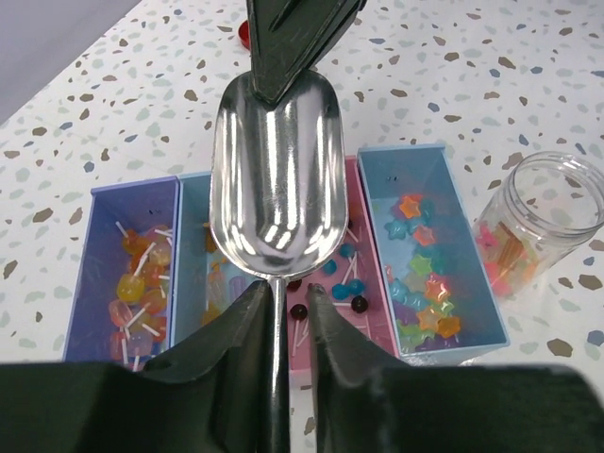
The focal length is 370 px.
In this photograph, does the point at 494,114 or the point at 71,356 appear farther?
the point at 494,114

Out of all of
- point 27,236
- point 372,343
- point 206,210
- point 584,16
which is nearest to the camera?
point 372,343

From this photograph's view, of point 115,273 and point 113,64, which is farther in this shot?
point 113,64

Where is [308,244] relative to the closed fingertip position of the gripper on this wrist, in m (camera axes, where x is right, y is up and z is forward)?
(0.008, 0.018, 0.002)

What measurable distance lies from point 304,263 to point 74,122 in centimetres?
44.3

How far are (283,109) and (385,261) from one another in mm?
200

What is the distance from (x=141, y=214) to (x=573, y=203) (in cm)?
34.9

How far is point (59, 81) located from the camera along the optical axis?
489 mm

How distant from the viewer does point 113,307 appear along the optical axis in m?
0.300

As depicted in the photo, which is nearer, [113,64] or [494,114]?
[494,114]

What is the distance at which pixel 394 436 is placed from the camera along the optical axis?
0.044 meters

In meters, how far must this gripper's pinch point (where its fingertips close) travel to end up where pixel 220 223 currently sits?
0.039

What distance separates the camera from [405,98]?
1.444 ft

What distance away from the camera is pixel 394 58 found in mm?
476

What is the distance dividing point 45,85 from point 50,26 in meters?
0.082

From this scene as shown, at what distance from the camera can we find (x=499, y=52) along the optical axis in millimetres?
471

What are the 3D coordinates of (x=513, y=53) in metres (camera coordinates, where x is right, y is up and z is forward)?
(0.265, 0.227, 0.468)

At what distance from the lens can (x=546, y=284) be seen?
32.3 centimetres

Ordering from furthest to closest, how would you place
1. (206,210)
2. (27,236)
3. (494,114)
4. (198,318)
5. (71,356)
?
(494,114)
(27,236)
(206,210)
(198,318)
(71,356)

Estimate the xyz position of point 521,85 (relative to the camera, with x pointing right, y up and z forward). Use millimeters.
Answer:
(258, 174, 440)

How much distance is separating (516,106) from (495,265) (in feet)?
0.805

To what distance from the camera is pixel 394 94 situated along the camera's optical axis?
444 mm

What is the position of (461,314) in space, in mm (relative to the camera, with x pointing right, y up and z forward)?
(123, -69, 295)

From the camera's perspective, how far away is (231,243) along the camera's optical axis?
149 mm

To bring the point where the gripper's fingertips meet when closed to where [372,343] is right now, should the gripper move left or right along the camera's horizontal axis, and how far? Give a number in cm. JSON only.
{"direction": "right", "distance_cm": 2.4}

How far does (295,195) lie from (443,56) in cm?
42.1

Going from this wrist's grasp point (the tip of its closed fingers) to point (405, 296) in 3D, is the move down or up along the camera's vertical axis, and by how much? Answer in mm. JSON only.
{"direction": "down", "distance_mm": 33}
